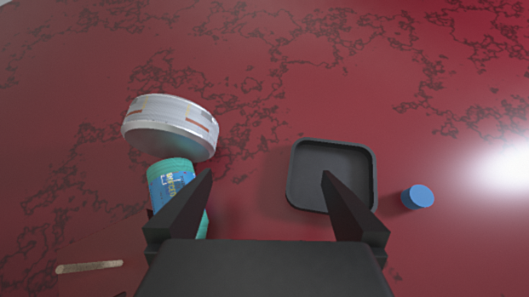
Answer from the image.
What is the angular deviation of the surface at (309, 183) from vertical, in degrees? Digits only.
90
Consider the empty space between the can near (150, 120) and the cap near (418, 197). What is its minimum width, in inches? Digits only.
7.6
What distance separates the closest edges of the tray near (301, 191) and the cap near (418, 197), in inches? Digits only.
1.1
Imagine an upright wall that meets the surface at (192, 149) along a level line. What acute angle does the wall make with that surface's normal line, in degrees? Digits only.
90
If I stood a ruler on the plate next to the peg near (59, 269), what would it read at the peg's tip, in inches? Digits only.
2.2
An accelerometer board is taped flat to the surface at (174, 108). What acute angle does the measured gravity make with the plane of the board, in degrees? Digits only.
65
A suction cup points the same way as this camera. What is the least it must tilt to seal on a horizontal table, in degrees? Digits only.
26
